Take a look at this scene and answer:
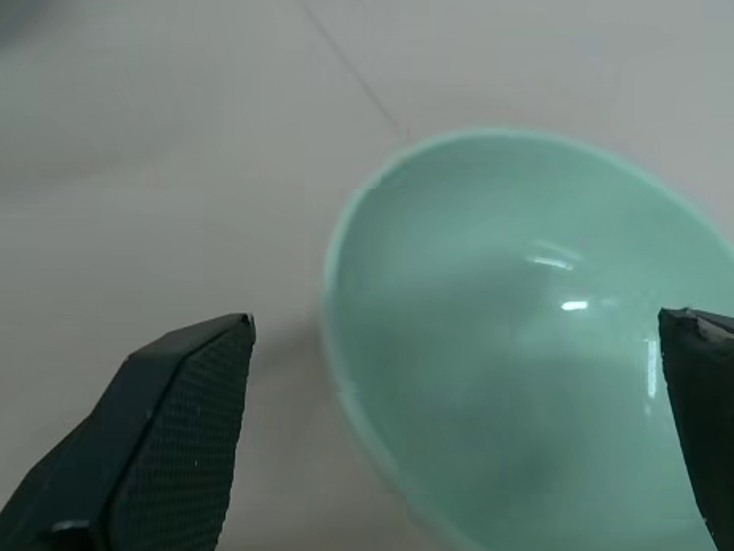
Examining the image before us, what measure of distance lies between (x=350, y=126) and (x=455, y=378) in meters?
0.12

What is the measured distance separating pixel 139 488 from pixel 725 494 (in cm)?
7.0

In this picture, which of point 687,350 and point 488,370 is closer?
point 687,350

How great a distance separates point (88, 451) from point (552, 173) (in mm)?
171

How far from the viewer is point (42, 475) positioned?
0.206 feet

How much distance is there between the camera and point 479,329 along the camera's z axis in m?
0.19

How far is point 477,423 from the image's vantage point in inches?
6.87

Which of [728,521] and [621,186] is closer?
[728,521]

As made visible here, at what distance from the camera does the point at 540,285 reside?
20.6cm

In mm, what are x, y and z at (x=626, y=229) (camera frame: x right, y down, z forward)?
(87, -15, 204)

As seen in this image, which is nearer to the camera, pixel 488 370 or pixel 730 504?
pixel 730 504

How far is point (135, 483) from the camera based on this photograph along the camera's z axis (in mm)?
62

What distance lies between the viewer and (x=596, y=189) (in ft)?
0.67

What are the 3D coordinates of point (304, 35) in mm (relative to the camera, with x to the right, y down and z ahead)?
(-28, -107, 279)

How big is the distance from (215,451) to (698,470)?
0.219 feet

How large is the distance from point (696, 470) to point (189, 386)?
0.07 meters

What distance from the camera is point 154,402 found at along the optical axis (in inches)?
2.71

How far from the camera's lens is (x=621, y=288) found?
0.675 feet

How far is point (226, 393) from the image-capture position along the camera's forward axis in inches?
3.55

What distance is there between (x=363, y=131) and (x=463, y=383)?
11.7cm

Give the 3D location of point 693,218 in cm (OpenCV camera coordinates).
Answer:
(10.8, -1.9, 20.0)
